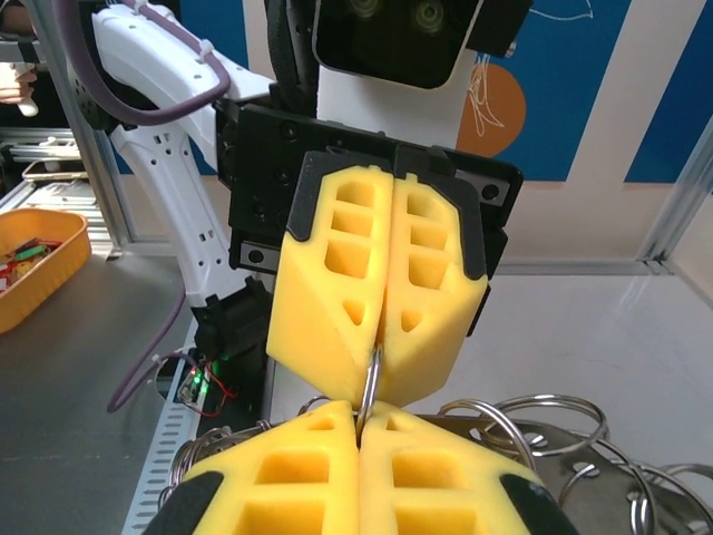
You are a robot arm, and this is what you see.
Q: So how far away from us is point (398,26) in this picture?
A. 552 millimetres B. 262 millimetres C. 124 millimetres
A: C. 124 millimetres
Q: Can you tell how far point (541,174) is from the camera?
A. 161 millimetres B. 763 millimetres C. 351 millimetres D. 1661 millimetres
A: B. 763 millimetres
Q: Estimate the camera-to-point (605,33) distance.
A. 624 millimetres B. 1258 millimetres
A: A. 624 millimetres
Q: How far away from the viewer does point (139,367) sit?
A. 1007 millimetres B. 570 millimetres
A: B. 570 millimetres
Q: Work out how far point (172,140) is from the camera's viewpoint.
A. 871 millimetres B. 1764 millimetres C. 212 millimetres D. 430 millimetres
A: D. 430 millimetres
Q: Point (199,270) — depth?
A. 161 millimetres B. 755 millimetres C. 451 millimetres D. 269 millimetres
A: C. 451 millimetres
